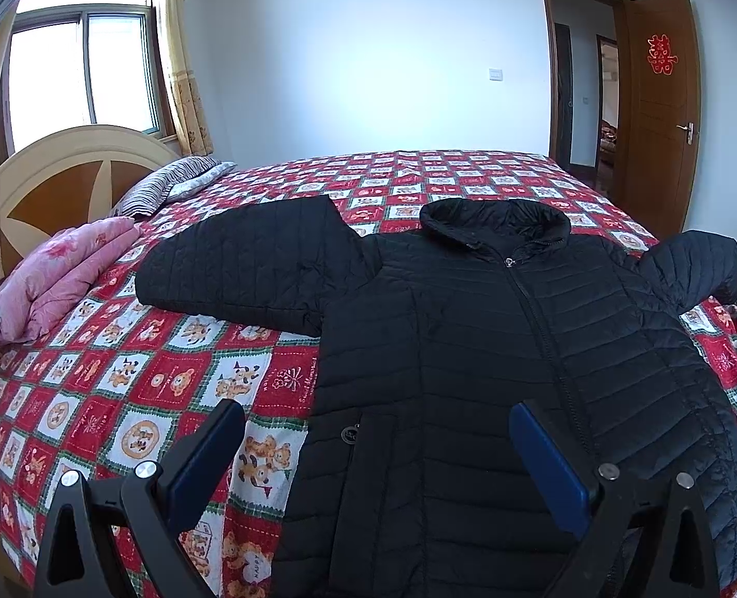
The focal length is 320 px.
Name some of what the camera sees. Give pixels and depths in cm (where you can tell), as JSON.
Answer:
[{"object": "red checked cartoon cover", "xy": [114, 366], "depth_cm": 34.1}, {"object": "headboard", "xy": [62, 177]}, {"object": "black quilted puffer jacket", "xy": [503, 366], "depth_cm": 26.8}, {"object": "striped pillow", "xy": [166, 180], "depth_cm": 112.2}, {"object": "folded pink quilt", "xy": [56, 273]}]

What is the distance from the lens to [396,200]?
711 mm

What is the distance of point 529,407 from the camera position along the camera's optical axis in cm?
9.4

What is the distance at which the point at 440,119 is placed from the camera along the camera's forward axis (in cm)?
189.2

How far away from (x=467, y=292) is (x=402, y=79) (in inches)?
79.41

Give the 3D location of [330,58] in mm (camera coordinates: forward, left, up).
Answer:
(1683, 262, 1617)

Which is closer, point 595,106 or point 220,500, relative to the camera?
point 220,500

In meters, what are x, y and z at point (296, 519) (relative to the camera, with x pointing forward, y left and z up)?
(0.178, 0.051, -0.151)

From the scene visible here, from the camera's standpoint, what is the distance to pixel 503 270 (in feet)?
1.322

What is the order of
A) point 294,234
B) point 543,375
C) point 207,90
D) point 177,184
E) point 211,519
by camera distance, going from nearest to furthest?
point 211,519, point 543,375, point 294,234, point 177,184, point 207,90

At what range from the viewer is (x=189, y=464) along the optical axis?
0.067 meters

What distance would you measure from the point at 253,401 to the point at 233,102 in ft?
7.739

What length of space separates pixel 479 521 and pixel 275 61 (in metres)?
2.465

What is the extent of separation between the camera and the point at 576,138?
294.6 cm

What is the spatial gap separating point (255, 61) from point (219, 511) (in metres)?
2.462

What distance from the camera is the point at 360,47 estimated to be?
5.354 ft

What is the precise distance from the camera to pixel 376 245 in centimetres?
46.0
